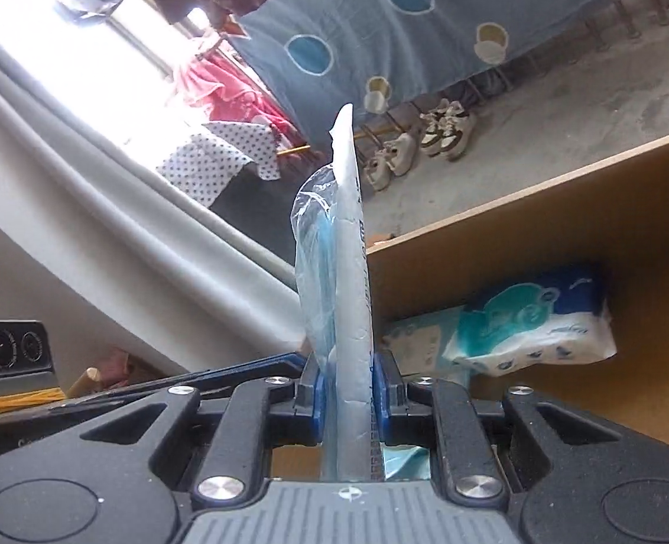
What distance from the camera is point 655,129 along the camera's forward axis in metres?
0.921

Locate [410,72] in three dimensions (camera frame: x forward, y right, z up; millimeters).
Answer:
(1669, 309, 821)

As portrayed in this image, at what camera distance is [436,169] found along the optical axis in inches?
66.09

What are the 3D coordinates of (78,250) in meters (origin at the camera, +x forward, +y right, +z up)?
(1.111, -0.732, 0.055)

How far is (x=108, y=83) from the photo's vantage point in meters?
1.936

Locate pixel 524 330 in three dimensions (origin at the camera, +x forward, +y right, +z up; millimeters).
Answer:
(314, 145, -46)

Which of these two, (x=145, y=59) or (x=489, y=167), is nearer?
(x=489, y=167)

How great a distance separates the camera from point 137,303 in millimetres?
1203

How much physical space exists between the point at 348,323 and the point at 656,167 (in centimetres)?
25.1

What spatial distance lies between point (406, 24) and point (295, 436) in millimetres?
1735

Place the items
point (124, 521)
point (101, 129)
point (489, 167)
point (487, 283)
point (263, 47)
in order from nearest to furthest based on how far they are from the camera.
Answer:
1. point (124, 521)
2. point (487, 283)
3. point (101, 129)
4. point (489, 167)
5. point (263, 47)

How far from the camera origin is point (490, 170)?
140.5cm

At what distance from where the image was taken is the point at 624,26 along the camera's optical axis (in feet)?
3.883

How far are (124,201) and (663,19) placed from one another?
6.360 ft

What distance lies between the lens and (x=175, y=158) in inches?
57.78

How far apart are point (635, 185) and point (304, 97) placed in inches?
75.00

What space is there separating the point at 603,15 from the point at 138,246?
5.790 ft

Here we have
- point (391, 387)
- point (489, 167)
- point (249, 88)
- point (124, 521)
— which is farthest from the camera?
point (249, 88)

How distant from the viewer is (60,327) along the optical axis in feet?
4.821

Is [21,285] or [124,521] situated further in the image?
[21,285]

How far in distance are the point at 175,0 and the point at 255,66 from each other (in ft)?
2.700

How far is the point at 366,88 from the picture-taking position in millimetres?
1814

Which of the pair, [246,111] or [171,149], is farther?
[246,111]
